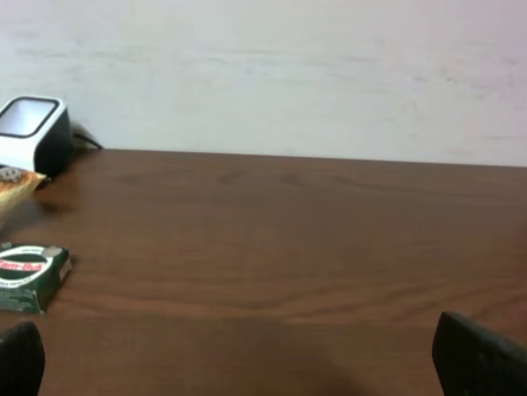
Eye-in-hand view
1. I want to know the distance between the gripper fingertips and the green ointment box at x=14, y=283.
roughly 28.1 centimetres
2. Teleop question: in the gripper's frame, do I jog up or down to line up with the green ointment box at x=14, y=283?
down
